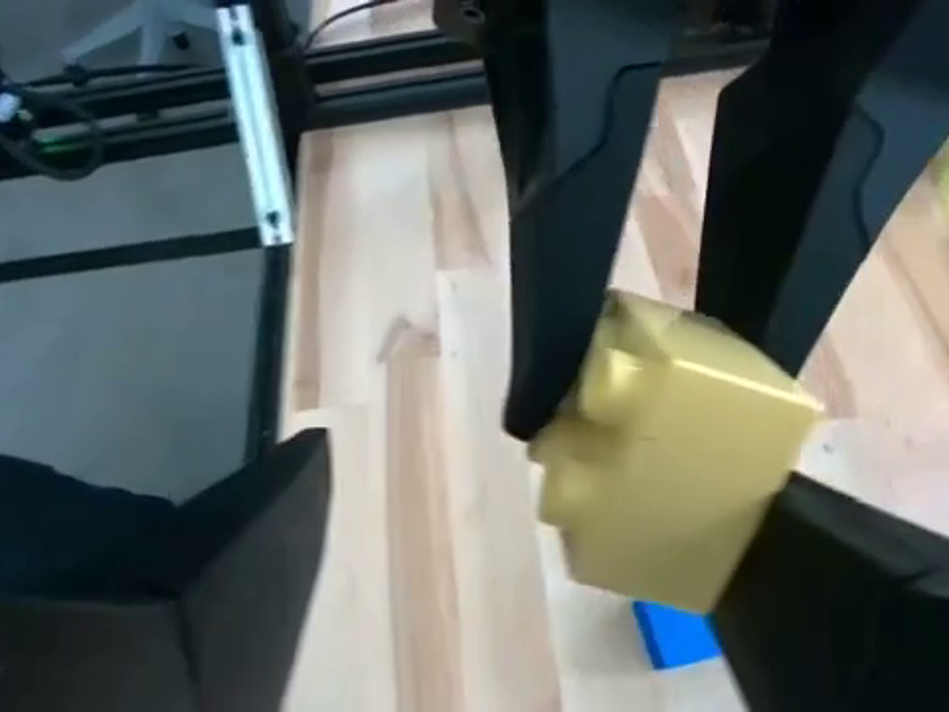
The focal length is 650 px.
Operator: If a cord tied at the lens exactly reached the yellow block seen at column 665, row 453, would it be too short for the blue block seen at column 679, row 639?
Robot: yes
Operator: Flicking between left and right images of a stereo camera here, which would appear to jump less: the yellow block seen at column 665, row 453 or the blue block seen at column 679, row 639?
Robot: the blue block
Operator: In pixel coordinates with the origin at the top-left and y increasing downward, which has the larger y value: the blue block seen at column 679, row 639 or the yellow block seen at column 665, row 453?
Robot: the blue block
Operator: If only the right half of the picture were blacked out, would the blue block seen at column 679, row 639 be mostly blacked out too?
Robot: yes
